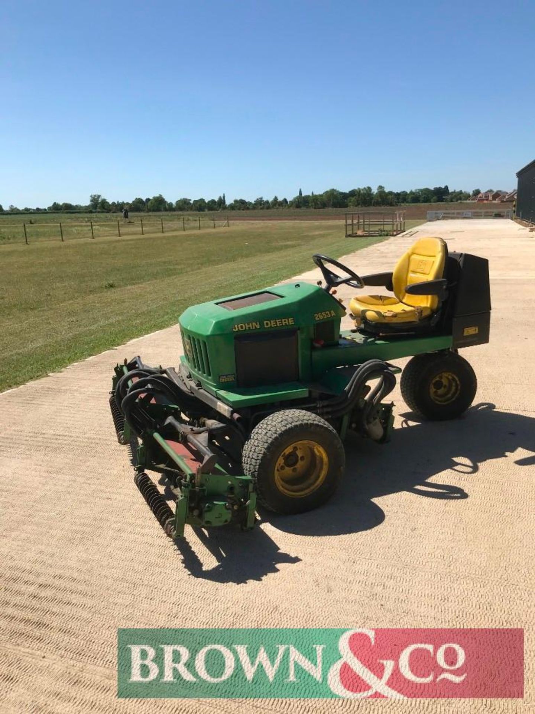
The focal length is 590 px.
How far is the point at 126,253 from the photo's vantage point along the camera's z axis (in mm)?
26469

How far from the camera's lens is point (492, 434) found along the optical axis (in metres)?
5.18

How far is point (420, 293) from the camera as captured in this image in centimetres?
497

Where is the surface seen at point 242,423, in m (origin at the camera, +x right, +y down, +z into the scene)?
(-0.17, 0.46, 4.15)

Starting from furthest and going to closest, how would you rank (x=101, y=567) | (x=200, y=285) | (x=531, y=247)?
(x=531, y=247) → (x=200, y=285) → (x=101, y=567)

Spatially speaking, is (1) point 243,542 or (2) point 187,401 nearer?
(1) point 243,542

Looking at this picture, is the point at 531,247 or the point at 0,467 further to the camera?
the point at 531,247

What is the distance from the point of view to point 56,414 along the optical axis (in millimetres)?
5852

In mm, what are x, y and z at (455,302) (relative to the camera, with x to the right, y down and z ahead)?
(1649, -481, 5184)

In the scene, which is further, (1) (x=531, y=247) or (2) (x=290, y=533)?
(1) (x=531, y=247)

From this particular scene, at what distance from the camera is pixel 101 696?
2555mm

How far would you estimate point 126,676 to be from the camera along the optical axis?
105 inches

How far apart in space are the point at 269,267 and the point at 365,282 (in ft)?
39.5

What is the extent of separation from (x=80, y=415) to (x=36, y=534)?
214 centimetres

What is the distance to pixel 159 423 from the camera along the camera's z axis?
15.0ft

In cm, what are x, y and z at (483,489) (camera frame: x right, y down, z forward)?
(155, 94, 422)

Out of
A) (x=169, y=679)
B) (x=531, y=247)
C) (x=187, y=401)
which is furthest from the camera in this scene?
(x=531, y=247)

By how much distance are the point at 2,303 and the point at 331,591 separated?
1194 cm

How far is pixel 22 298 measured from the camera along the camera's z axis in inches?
539

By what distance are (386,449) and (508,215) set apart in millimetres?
55309

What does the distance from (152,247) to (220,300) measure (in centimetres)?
2661

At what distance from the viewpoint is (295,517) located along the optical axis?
3916 millimetres

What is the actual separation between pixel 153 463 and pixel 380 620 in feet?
6.69
